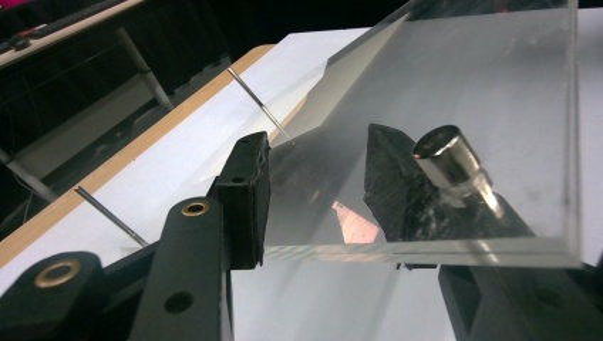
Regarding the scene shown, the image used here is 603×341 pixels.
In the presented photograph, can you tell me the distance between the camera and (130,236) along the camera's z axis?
29.8cm

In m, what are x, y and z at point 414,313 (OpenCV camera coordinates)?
(0.066, 0.084, 0.180)

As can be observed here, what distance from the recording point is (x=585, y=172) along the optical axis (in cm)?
21.9

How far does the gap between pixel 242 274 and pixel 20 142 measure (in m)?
1.857

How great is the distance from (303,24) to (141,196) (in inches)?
40.07

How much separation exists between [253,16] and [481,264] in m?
1.425

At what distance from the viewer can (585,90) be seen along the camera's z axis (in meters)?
0.283

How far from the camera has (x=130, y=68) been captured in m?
1.893

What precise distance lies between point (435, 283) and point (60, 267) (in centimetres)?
19.0

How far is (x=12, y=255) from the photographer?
0.363m

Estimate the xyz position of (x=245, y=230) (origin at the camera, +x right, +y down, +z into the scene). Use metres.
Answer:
(-0.015, 0.016, 0.084)

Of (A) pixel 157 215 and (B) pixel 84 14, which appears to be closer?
(A) pixel 157 215

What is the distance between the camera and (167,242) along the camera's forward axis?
0.218 feet

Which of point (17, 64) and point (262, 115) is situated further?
point (17, 64)

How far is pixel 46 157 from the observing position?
141.3 cm

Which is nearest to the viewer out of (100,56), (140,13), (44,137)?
(140,13)

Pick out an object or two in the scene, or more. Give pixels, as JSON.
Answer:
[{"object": "small metal cylinder peg", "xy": [448, 161]}]

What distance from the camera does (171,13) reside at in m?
2.203
